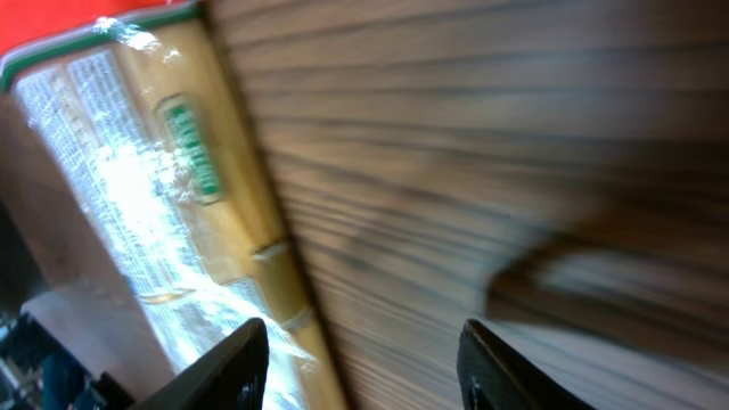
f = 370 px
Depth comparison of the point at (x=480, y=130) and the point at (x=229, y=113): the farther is the point at (x=229, y=113).
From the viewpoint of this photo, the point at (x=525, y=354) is 9.8 cm away.
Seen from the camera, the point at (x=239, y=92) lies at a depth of 11.9 cm.
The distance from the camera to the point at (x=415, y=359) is 12.4 cm.
